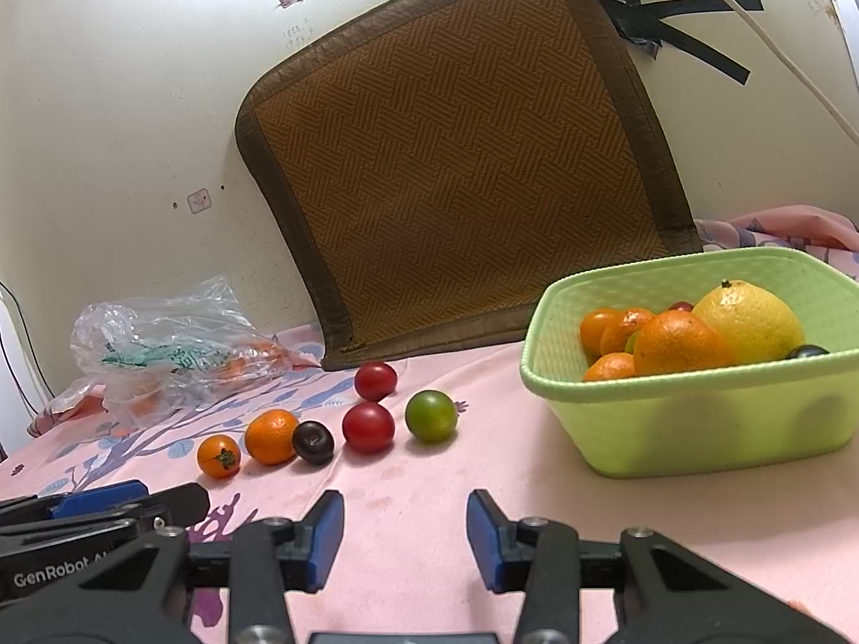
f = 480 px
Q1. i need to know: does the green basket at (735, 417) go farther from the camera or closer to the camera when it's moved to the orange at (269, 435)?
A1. farther

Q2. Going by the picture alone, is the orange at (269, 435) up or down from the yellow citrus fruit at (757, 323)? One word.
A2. down

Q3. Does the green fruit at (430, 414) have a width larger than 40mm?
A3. no

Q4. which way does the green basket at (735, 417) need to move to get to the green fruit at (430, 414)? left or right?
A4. left

